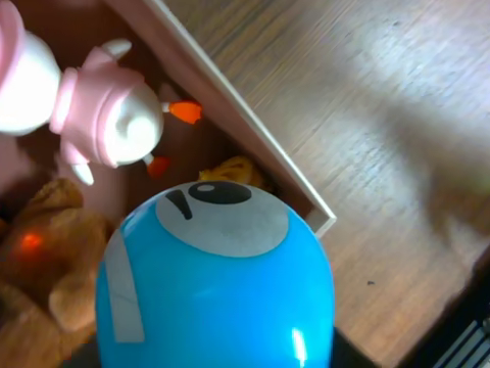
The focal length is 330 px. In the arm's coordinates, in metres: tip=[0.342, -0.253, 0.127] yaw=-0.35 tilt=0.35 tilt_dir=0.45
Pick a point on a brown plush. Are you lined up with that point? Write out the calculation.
Brown plush: pixel (6, 317)
Spot straight below the gripper: (168, 194)
Error right in the image ≈ -0.073 m
Error up in the image ≈ -0.028 m
Image right, in the arm's axes = (cos(yaw), sin(yaw)) = (cos(-0.35), sin(-0.35)) = (0.939, -0.343)
Image up, in the arm's axes = (-sin(yaw), cos(yaw)) = (0.343, 0.939)
Move = error right × image right + error up × image up = -0.073 × (0.939, -0.343) + (-0.028) × (0.343, 0.939) = (-0.078, -0.001) m
Goal = tip + move = (0.342, -0.253) + (-0.078, -0.001) = (0.264, -0.254) m
Length of the move = √((-0.078)² + (-0.001)²) = 0.078 m
Lined up (within 0.02 m)? 0.078 ≥ 0.02, so no
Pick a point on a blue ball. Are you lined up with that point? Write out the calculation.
Blue ball: pixel (214, 289)
Spot straight below the gripper: (168, 194)
Error right in the image ≈ -0.008 m, ignoring height (the point only appears right of the landing spot because of the viewpoint)
Error up in the image ≈ 0.021 m, ignoring height (the point only appears below the landing spot because of the viewpoint)
Image right, in the arm's axes = (cos(yaw), sin(yaw)) = (cos(-0.35), sin(-0.35)) = (0.939, -0.343)
Image up, in the arm's axes = (-sin(yaw), cos(yaw)) = (0.343, 0.939)
Move = error right × image right + error up × image up = -0.008 × (0.939, -0.343) + 0.021 × (0.343, 0.939) = (0.000, 0.022) m
Goal = tip + move = (0.342, -0.253) + (0.000, 0.022) = (0.342, -0.231) m
Length of the move = √(0.000² + 0.022²) = 0.022 m
Lined up (within 0.02 m)? 0.022 ≥ 0.02, so no
